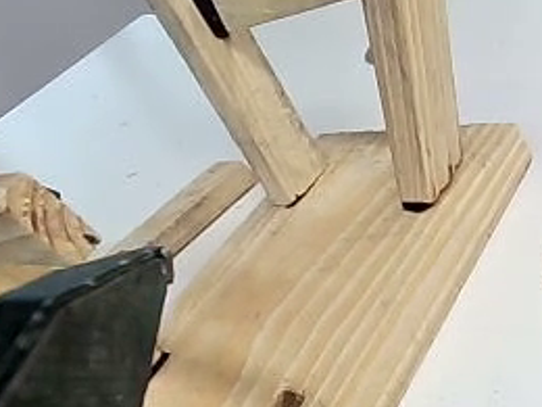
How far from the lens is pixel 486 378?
0.760 feet

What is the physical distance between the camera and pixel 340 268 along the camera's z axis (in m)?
0.289

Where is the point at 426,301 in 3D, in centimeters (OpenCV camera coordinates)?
(6.6, 4.1, 25.9)

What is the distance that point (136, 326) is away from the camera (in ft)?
0.308

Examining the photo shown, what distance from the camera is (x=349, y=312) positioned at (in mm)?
265

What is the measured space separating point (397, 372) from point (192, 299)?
12.8cm

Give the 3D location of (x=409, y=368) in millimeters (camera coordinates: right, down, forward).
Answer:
(56, 66, 245)

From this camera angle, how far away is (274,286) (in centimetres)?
30.4

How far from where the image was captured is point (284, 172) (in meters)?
0.347

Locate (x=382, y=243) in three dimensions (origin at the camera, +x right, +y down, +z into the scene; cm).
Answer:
(5.2, 1.8, 28.9)

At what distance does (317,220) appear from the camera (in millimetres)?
329

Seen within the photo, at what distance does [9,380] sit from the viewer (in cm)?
6.4

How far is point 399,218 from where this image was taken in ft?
0.973
